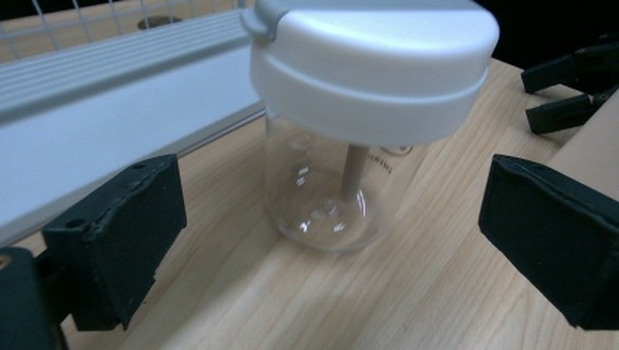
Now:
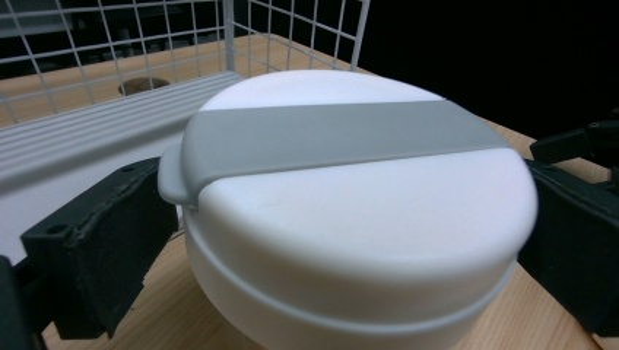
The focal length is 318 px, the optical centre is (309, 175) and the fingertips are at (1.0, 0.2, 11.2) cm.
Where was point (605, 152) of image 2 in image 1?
[587, 77]
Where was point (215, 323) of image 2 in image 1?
[260, 191]
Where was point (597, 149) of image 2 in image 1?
[581, 74]
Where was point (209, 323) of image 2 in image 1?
[254, 195]
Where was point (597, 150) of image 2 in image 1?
[581, 75]
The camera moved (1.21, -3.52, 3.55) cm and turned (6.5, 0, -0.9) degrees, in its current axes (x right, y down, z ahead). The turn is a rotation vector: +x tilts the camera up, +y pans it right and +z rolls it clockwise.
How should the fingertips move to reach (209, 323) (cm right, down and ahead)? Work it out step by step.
Match in image 1: (254, 195)
Lens distortion: small
Corrected for the turn = (254, 195) rotated by (-6.5, 0, 0.9) degrees = (253, 231)
Parallax in y = 231 − 323 = -92 px
Pixels from centre = 231 − 175 = 56 px
Depth = (focal length × move down − pixels from centre × move ahead) ÷ parallax = (318 × (-3.52) − 56 × 3.55) ÷ (-92) = (-1119.36 − 198.8) ÷ (-92) = -1318.16 ÷ (-92) = 14.3 cm
Right of the camera = (x − centre x) × depth ÷ focal length = (209 − 309) × 14.3 ÷ 318 = -4.5 cm
Down from the camera = (y − centre y) × depth ÷ focal length = (323 − 175) × 14.3 ÷ 318 = 6.7 cm
From the fingertips = (right, down, depth) − fingertips = (-4.5, 6.7, 14.3) − (1.0, 0.2, 11.2) = (-5.5, 6.5, 3.1) cm
Between the fingers? no
